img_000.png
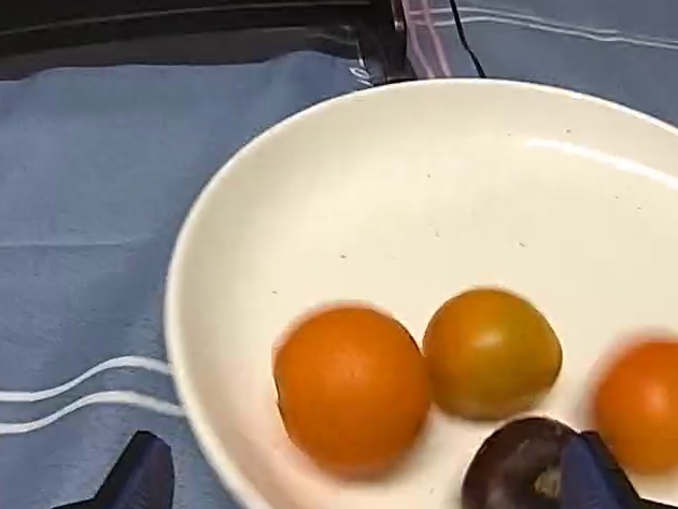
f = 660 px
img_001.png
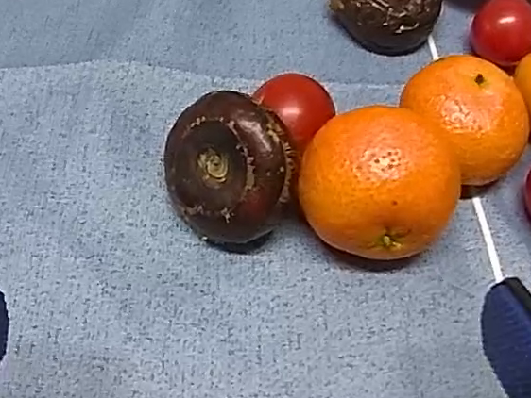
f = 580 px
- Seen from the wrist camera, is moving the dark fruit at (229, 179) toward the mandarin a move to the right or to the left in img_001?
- right
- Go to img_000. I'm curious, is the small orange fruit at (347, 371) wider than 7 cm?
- no
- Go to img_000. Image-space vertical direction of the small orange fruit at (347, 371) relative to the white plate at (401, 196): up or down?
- down
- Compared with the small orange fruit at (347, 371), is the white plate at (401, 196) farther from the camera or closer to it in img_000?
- farther
